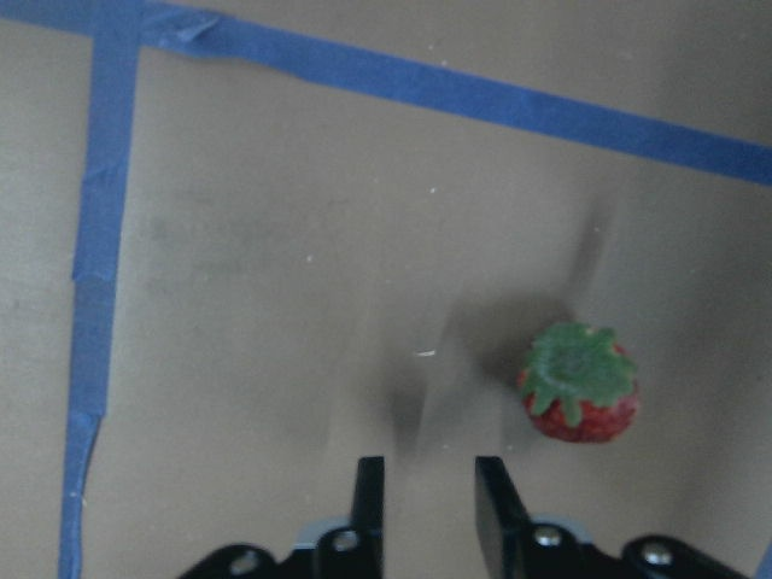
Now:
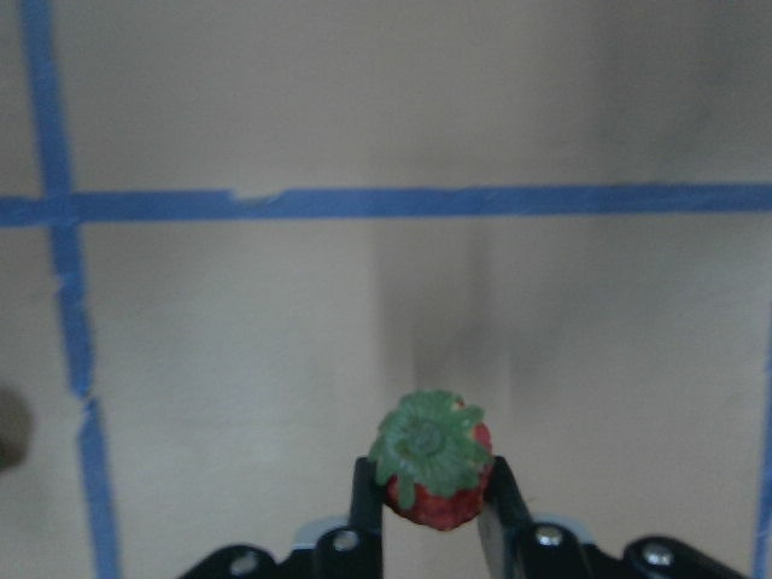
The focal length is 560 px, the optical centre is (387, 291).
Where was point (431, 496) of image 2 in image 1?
moved
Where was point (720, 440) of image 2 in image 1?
[23, 361]
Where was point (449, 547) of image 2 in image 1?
out of view
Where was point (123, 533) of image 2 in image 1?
out of view
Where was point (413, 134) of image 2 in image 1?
out of view
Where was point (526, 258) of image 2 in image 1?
out of view
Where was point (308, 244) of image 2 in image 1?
out of view
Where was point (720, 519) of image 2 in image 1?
[33, 463]
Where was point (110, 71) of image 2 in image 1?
out of view
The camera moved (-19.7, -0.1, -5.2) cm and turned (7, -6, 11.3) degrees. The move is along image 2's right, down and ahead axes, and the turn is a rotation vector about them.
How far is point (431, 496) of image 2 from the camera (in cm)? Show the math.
Match in image 1: it moved, so can't triangulate
Depth ≈ 13.4 cm
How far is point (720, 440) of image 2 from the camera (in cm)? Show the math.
Match in image 1: (23, 361)
Lens distortion: small
With the camera's turn undone = (23, 361) rotated by (-7, 6, -11.3) degrees = (118, 488)
Shift in x = 118 − 720 = -602 px
Pixels from centre = 118 − 387 = -269 px
Depth = (focal length × move right − pixels from centre × move ahead) ÷ shift = (560 × (-19.7) − (-269) × (-5.2)) ÷ (-602) = (-11032 − 1398.8) ÷ (-602) = -12430.8 ÷ (-602) = 20.6 cm
